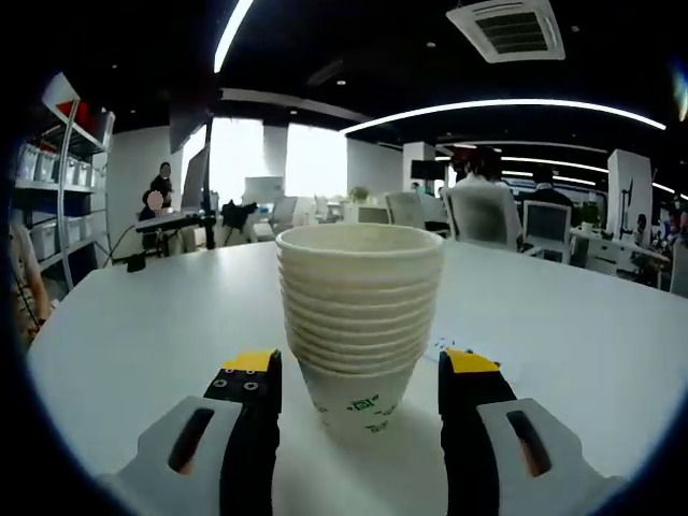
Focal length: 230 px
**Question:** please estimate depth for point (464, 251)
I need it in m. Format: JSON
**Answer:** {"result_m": 0.664}

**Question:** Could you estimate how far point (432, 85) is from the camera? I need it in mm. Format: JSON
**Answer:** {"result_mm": 3116}

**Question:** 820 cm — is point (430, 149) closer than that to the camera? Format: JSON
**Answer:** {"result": true}

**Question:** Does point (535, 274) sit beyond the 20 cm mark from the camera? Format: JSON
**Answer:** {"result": true}

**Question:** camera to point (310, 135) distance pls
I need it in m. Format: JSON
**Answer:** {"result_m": 5.066}

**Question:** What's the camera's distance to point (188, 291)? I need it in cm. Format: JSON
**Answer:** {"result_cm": 32.8}

